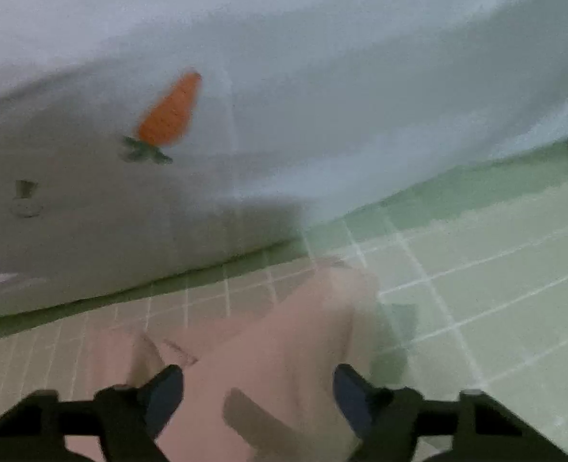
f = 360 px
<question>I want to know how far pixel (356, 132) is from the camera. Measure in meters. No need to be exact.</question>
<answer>0.24 meters</answer>
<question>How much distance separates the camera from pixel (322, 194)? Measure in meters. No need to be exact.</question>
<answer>0.28 meters</answer>
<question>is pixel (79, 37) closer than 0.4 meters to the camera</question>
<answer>yes</answer>
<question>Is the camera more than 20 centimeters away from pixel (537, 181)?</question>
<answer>yes</answer>
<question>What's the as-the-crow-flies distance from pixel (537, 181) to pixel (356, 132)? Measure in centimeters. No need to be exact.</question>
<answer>23 centimeters</answer>
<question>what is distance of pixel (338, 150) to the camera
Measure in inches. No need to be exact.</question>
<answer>10 inches</answer>
